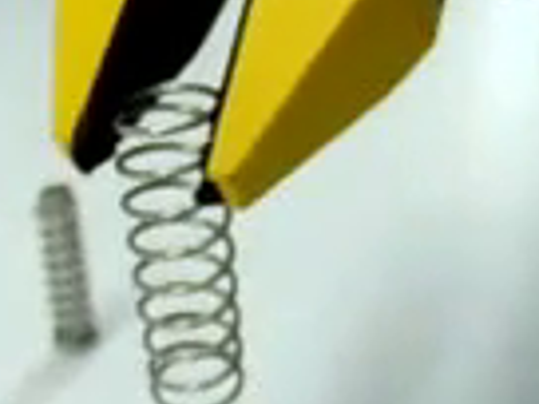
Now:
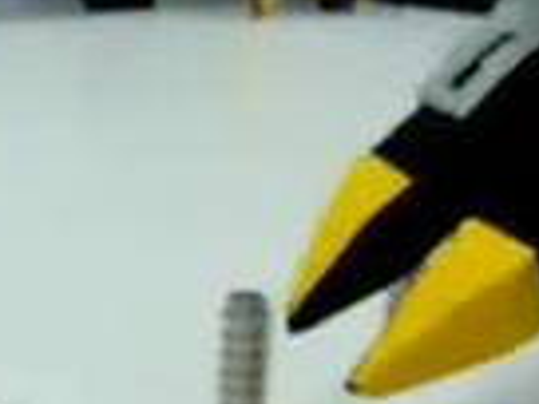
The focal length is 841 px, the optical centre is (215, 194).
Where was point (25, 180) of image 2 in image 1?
out of view
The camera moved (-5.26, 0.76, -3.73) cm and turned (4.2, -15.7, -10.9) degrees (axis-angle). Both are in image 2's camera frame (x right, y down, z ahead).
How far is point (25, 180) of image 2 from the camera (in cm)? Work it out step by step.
In image 1: out of view, so can't triangulate
Estimated depth ≈ 52.0 cm
